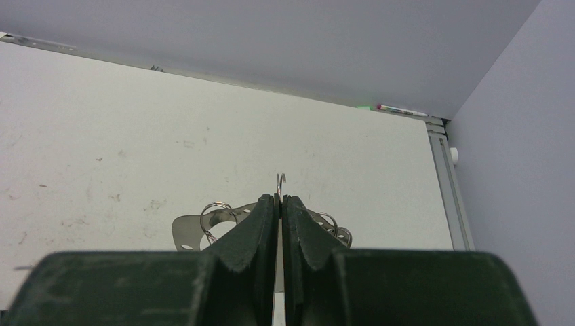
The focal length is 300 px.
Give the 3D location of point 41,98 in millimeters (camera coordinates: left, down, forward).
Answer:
(515, -134, 613)

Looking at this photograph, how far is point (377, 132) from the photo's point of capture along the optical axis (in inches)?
26.26

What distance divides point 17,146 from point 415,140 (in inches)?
31.37

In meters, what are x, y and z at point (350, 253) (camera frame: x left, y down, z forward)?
(-0.008, 0.011, 0.037)

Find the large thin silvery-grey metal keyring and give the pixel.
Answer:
(201, 216)

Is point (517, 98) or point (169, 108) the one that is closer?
point (517, 98)

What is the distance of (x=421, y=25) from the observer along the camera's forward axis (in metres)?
0.58

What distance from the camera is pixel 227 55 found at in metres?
0.70

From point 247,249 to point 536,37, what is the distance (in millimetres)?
669

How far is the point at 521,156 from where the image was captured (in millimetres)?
494

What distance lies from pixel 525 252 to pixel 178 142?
62.5 centimetres

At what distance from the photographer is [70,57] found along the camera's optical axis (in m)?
0.71

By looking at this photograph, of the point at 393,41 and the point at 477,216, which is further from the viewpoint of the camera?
the point at 393,41

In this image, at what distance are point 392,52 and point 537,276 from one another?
47.3cm

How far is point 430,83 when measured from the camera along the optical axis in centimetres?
67.7

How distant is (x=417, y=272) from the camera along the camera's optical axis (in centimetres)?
3.2

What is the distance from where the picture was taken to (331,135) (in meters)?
0.64

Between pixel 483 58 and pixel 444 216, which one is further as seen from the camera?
pixel 483 58
